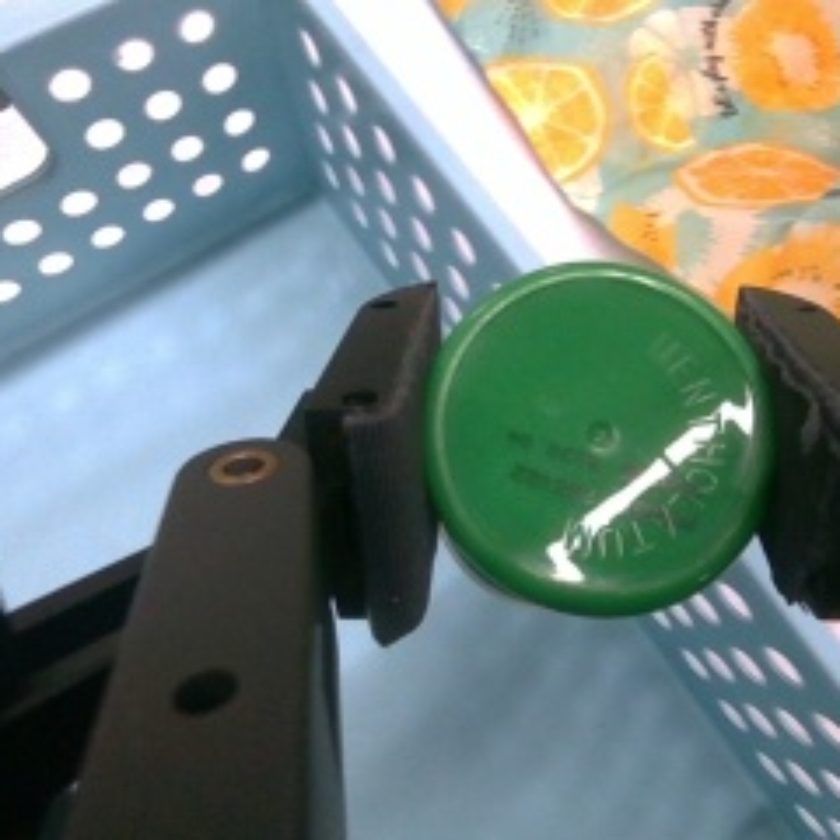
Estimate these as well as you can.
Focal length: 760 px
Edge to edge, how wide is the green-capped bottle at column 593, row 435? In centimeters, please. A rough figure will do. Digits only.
4

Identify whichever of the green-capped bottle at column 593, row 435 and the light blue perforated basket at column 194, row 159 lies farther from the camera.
light blue perforated basket

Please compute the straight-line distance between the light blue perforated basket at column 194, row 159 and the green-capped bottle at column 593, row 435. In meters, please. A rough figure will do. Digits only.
0.17

